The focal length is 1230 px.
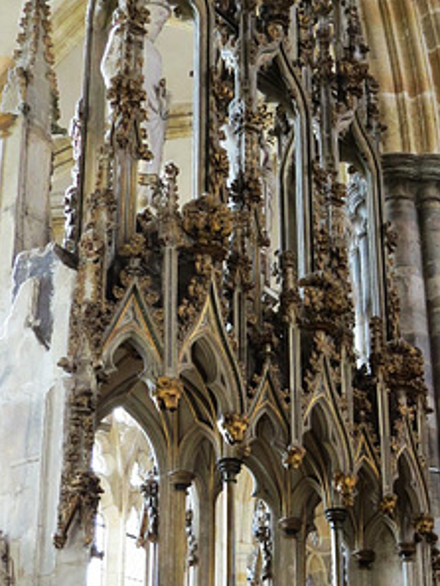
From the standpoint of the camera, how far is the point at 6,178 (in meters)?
6.69

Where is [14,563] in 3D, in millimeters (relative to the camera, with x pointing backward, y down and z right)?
(-5274, 1160, -881)

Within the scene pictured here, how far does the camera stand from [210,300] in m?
6.09

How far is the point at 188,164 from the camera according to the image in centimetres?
1718

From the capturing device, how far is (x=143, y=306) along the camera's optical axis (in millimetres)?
5816

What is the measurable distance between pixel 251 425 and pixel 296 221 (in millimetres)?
1985

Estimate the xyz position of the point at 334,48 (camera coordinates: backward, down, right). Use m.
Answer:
(-8.94, -1.75, 0.82)

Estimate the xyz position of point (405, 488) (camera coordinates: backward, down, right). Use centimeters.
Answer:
(-701, 113, 107)

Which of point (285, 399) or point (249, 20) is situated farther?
point (249, 20)

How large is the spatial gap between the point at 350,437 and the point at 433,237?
268 centimetres

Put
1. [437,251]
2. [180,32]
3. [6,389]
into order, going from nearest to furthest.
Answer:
[6,389] < [437,251] < [180,32]

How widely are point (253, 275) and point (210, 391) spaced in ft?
2.44

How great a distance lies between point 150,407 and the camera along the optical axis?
20.8 feet

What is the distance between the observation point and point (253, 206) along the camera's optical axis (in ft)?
22.8

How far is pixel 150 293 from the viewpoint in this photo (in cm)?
589

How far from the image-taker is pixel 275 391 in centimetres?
632

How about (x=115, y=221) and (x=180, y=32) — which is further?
(x=180, y=32)

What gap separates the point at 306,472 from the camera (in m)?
6.79

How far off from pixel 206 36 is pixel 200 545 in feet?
9.71

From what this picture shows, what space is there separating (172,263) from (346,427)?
1.41m

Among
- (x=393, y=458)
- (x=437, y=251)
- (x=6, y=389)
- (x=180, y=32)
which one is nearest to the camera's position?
(x=6, y=389)

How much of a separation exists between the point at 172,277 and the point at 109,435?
40.8ft

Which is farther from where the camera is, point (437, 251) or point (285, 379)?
point (437, 251)
